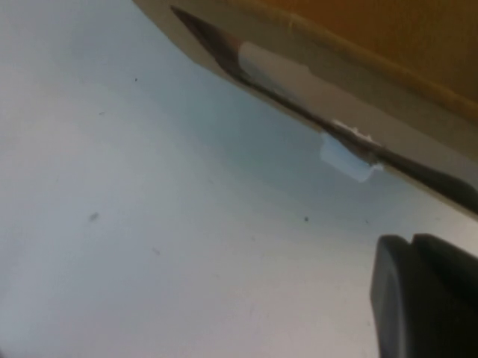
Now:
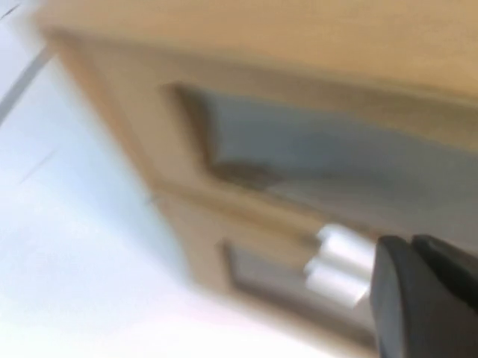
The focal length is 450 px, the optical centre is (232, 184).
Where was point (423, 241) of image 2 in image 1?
on the gripper
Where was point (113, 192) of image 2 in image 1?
out of view
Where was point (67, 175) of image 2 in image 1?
out of view
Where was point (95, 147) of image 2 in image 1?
out of view
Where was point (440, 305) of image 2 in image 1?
on the gripper
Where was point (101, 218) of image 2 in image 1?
out of view
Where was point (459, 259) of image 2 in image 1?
on the gripper
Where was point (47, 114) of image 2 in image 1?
out of view
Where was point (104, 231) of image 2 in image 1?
out of view
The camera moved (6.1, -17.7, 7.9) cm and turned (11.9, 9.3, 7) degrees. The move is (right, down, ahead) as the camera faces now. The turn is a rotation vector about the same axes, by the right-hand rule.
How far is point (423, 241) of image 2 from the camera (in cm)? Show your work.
In image 1: it moves with the camera, so can't triangulate
Depth ~ 11.0 cm
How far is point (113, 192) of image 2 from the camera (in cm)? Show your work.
In image 1: out of view, so can't triangulate
Depth ~ 52.0 cm
